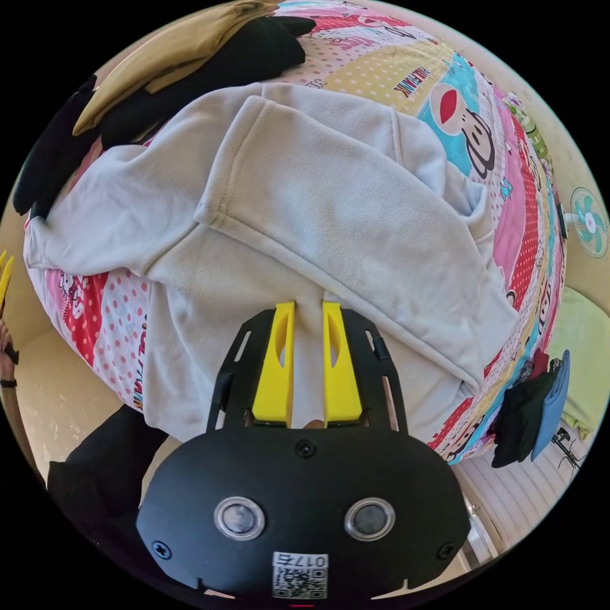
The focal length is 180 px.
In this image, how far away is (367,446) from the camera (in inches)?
1.74

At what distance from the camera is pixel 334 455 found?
0.043m

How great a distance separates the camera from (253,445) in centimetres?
4.5

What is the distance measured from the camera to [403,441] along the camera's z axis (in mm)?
44
